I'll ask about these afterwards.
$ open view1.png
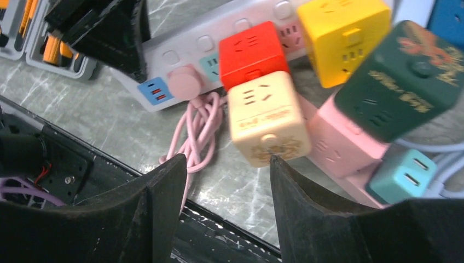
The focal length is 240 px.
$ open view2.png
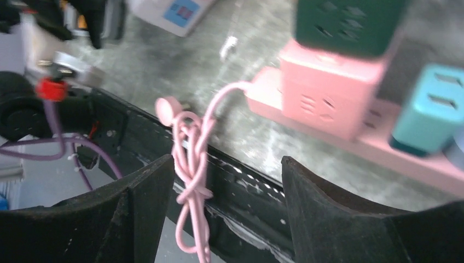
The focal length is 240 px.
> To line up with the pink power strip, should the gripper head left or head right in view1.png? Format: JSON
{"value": "right"}
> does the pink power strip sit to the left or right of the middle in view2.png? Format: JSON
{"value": "right"}
